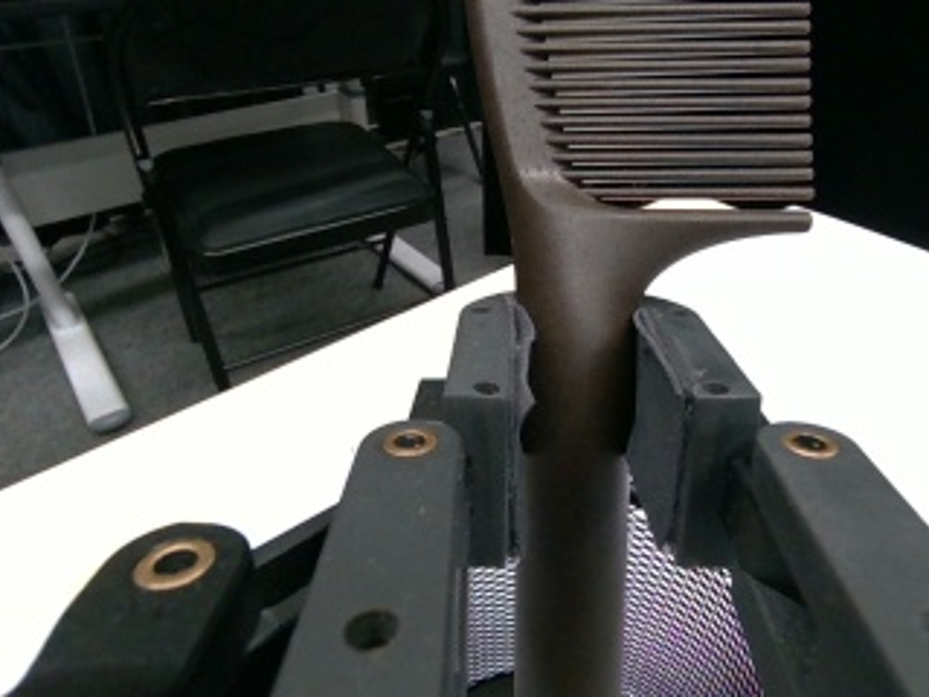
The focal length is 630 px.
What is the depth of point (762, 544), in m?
0.073
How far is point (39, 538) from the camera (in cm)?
26.5
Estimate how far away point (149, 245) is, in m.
1.722
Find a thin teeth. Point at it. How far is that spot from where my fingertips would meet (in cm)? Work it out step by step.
Where the fingertips would meet: at (585, 390), depth: about 11.4 cm
Thin teeth: at (669, 82), depth: about 10.0 cm
Ahead = object depth - fingertip depth = 10.0 - 11.4 = -1.4 cm
Right of the fingertips: about 1.2 cm
Down from the fingertips: about -5.0 cm
Total distance = sqrt(ahead^2 + right^2 + down^2) = sqrt((-1.4)^2 + 1.2^2 + (-5.0)^2) = 5.3 cm
